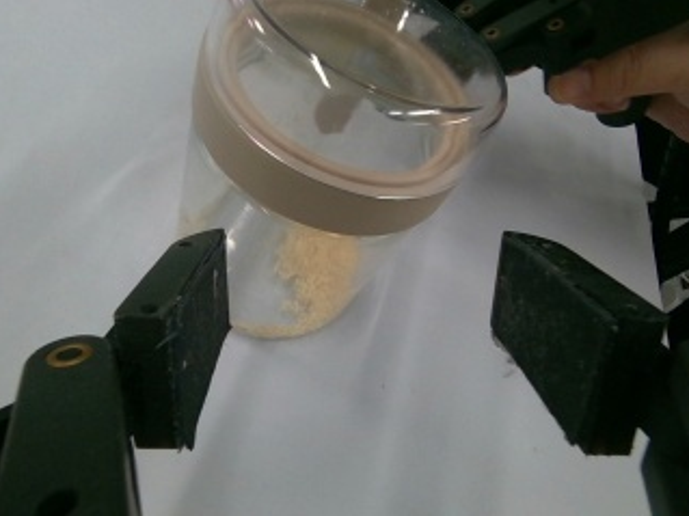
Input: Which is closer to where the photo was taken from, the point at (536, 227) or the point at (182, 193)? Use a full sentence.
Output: Between the point at (536, 227) and the point at (182, 193), the one more in the foreground is the point at (182, 193).
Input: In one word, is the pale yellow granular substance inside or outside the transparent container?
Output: Inside
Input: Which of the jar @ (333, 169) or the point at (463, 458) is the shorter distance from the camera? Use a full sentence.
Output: Between the jar @ (333, 169) and the point at (463, 458), the one closer to the camera is the jar @ (333, 169).
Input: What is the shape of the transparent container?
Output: The container is cylindrical.
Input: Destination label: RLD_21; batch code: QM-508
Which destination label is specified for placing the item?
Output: The specified destination label is RLD_21.
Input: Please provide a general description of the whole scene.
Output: A clear container with a beige band around its upper part and some pale yellow granular material in it stands out against a white surface. Dark gripper jaws extend into view from the lower left and the right, and part of a person's hand is visible near another dark device at the upper right.
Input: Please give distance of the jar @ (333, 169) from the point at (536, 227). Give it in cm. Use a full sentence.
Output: The segment joining the jar @ (333, 169) and the point at (536, 227) has a length of 20.1 cm.
